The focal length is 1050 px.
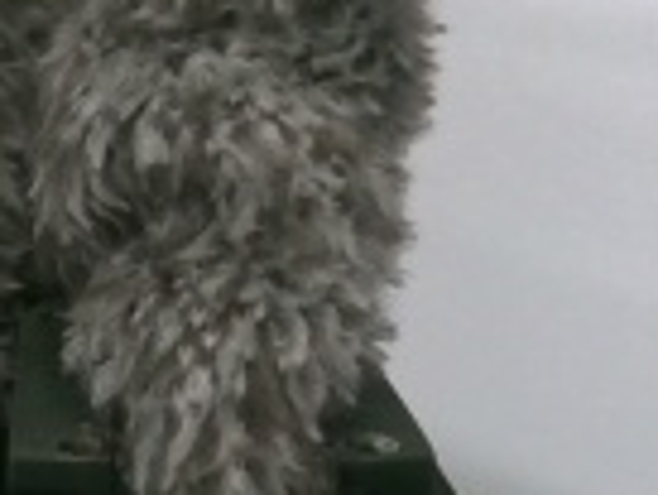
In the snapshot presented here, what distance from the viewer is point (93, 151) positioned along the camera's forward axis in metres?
0.085

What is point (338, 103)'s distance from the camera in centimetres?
9.0

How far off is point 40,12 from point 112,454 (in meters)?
0.041

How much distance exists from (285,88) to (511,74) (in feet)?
0.541

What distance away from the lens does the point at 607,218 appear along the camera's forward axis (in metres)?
0.225

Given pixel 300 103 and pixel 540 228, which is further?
pixel 540 228

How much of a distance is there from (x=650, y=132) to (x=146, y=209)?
16.9 cm

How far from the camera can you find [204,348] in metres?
0.078

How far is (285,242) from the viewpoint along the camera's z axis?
83mm

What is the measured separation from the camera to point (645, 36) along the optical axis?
245 mm

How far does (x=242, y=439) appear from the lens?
0.075m

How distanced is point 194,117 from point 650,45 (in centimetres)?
18.0

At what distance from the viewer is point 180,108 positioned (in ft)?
0.277

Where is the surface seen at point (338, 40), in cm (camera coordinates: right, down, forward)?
(0.0, -1.7, 9.1)

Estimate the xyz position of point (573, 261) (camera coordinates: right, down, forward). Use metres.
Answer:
(0.046, 0.003, 0.221)

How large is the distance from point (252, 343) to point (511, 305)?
0.145 meters

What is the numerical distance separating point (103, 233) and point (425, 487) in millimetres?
33

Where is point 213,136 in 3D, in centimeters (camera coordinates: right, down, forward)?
(-0.9, -0.9, 8.4)

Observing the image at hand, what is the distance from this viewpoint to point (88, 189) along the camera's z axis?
0.283 ft
